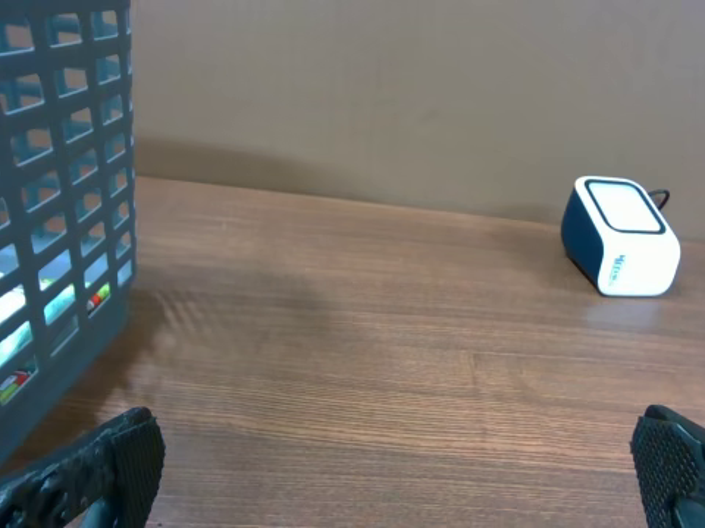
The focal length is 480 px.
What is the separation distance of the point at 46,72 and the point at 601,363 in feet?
1.352

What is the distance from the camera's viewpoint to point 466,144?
1.893 feet

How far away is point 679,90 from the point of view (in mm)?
511

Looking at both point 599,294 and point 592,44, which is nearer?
point 599,294

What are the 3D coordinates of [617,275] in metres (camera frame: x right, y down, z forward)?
(0.263, 0.011, 0.447)

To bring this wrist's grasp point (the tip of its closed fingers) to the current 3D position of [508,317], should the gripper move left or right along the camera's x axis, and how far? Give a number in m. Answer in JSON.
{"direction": "right", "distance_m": 0.133}

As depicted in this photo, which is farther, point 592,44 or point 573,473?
point 592,44

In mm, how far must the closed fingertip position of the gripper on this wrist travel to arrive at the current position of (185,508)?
208

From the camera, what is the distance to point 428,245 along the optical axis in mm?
529

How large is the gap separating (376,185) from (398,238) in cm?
11.1

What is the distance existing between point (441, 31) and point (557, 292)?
30.9 centimetres

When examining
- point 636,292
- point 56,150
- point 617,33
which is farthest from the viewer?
point 617,33

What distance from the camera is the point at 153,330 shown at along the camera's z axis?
37.7 cm

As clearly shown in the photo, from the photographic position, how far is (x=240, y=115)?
0.592 m

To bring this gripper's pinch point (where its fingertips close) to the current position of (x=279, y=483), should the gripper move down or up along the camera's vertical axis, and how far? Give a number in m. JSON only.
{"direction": "down", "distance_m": 0.088}

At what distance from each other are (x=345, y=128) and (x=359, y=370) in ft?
1.105

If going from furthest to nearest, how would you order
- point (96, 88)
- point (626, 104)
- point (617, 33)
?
point (626, 104), point (617, 33), point (96, 88)

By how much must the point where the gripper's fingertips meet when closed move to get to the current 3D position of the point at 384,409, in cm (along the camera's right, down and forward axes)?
(1.3, 6.4, 22.5)

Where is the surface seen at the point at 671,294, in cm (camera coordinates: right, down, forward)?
(34.1, 3.2, 47.4)

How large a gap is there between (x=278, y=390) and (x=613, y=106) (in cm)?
49.1

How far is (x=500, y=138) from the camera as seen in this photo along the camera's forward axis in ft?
1.861

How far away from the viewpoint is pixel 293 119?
0.587m

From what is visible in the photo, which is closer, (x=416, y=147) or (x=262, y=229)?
(x=262, y=229)

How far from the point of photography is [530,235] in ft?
1.873

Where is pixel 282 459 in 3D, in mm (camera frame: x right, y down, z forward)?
(-40, 114, 283)

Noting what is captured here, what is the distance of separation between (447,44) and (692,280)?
38.5cm

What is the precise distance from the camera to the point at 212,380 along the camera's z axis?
33.4 centimetres
